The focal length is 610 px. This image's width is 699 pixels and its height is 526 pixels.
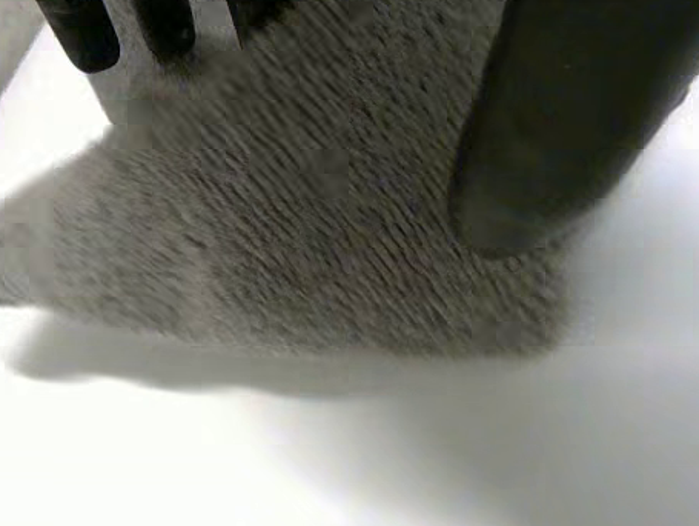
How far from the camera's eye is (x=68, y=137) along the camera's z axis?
1.429ft

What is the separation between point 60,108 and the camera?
0.474 m

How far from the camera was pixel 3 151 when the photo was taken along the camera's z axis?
50.6 centimetres

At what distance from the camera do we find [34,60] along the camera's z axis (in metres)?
0.586

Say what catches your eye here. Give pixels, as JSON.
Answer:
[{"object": "towel", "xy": [317, 193]}]

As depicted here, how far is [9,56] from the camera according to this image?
0.603 metres
